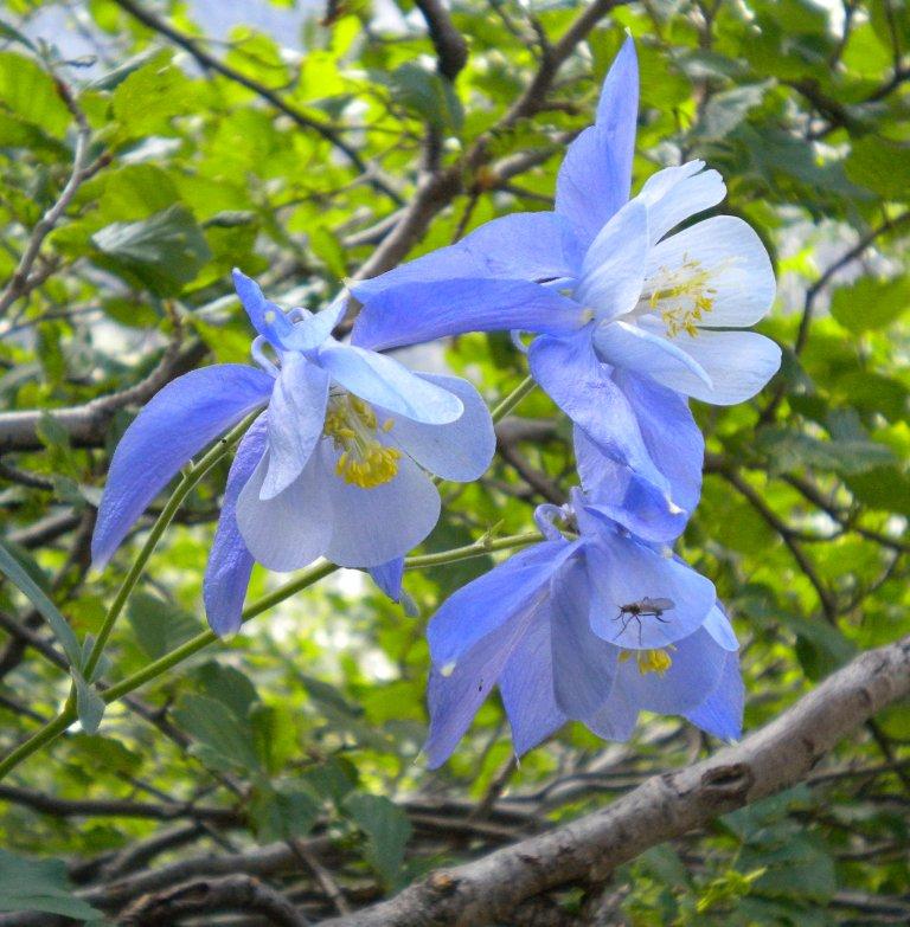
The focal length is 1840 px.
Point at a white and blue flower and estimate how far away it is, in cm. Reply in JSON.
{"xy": [302, 452], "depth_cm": 23.9}
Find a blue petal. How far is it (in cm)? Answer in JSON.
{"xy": [461, 310], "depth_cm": 24.7}
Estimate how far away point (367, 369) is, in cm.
24.0
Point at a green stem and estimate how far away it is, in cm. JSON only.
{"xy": [155, 538], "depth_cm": 25.4}
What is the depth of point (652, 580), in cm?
26.2
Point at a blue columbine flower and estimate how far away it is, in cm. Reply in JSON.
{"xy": [606, 298], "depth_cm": 25.7}
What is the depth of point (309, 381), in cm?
24.1
